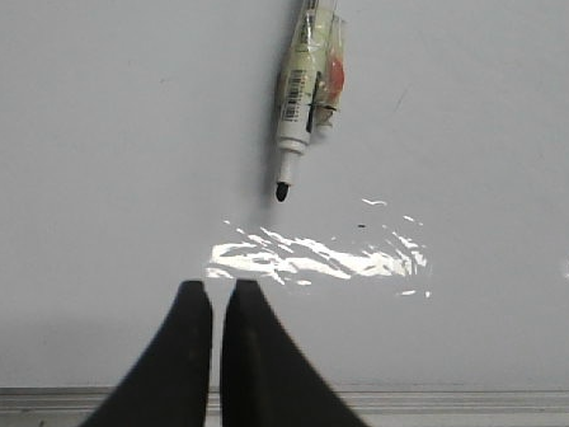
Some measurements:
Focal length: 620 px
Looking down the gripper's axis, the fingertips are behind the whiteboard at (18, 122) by 0.170 m.
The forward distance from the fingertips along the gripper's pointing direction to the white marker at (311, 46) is 0.177 m.
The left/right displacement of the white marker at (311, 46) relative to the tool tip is 0.043 m to the right.
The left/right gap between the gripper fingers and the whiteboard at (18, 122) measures 0.087 m to the left.
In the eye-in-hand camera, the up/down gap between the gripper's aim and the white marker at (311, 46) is 0.017 m up.
